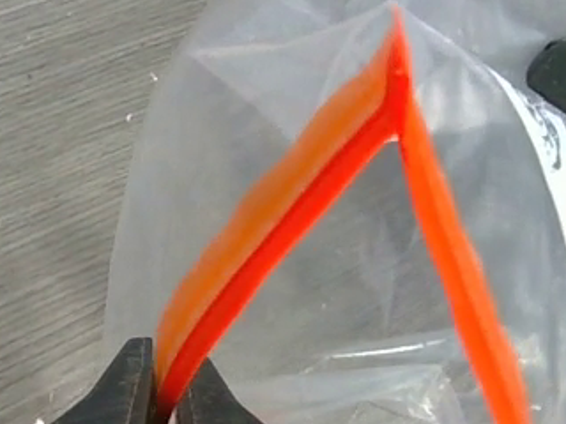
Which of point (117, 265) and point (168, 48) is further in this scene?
point (168, 48)

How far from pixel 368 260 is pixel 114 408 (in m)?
0.215

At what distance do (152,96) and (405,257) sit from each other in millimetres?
130

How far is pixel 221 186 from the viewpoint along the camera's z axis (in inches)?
10.00

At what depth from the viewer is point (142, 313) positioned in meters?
0.243

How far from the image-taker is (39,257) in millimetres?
226

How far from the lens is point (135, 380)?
0.113m

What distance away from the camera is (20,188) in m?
0.225

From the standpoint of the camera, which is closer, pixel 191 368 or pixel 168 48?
pixel 191 368

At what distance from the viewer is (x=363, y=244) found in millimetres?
305

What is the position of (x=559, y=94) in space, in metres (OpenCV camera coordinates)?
(0.072, -0.030, 0.199)

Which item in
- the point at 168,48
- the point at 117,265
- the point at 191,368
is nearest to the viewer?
the point at 191,368

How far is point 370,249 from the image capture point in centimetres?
30.6

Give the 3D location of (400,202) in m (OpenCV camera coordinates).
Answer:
(0.049, -0.003, 0.312)

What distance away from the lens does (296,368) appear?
0.926ft

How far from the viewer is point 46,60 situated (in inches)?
9.29

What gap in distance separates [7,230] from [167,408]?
129 mm

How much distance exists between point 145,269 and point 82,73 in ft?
0.240

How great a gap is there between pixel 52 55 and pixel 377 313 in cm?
16.8

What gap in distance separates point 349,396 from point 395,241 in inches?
2.75

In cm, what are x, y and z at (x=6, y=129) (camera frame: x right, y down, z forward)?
(-9.3, -2.8, 22.5)

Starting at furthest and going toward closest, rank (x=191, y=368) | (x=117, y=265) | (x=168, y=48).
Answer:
(x=168, y=48)
(x=117, y=265)
(x=191, y=368)
